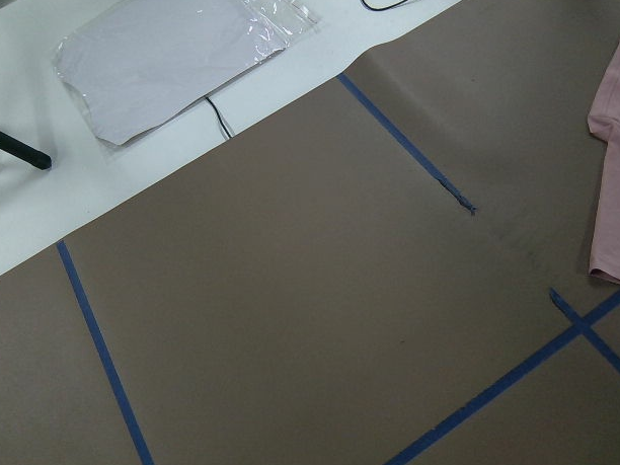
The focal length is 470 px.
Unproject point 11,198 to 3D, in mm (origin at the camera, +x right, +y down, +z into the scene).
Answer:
(-464, -54, 730)

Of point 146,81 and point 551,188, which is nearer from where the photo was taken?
point 551,188

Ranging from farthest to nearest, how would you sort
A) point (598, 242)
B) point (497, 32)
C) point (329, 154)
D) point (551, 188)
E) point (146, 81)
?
1. point (146, 81)
2. point (497, 32)
3. point (329, 154)
4. point (551, 188)
5. point (598, 242)

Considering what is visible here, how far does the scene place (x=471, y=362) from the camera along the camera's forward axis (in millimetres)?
434

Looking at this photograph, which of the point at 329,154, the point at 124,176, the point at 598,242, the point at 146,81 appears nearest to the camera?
the point at 598,242

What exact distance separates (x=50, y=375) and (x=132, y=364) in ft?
0.294

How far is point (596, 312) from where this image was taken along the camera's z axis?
1.434 ft

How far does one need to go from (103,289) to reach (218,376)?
17.0cm

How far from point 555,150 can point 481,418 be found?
29.9cm

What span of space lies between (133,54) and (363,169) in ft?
1.716

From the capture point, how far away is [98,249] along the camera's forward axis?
0.545 m

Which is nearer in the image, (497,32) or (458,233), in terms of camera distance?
(458,233)

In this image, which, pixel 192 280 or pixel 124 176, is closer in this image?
pixel 192 280

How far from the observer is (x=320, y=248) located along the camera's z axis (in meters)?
0.506

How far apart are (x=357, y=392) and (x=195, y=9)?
733 millimetres

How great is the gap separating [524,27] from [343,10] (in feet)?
1.053

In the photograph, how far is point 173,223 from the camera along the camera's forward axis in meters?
0.546

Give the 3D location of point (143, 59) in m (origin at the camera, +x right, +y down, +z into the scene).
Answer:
(-0.288, -0.300, 0.814)

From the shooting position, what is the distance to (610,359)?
418mm

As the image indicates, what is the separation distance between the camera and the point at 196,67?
0.790 metres

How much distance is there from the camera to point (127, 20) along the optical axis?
86.2 cm

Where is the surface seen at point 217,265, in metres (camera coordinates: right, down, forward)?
(-0.101, 0.037, 0.515)

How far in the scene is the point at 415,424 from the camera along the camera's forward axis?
1.371 ft
